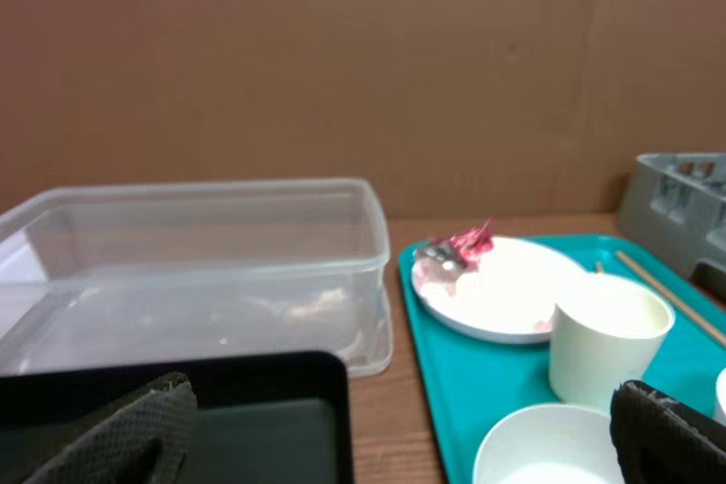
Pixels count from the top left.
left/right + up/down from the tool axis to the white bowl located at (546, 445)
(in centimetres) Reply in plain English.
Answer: Adjust 8.7 centimetres right and 15.7 centimetres down.
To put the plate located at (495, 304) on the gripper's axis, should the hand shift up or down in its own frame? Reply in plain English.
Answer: In the end effector's frame, pointing straight at the plate located at (495, 304) requires the gripper to move down.
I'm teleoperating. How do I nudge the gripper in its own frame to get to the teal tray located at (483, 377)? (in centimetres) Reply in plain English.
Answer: It's 6.3 centimetres right, 18.1 centimetres down and 19.9 centimetres forward in the gripper's frame.
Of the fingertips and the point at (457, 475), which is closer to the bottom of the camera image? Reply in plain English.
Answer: The point at (457, 475) is nearer the bottom of the camera image than the fingertips.
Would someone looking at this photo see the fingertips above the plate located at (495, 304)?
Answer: No.
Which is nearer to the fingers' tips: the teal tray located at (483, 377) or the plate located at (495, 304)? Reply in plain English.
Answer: the teal tray
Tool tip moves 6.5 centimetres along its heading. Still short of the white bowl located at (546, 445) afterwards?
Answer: Yes.
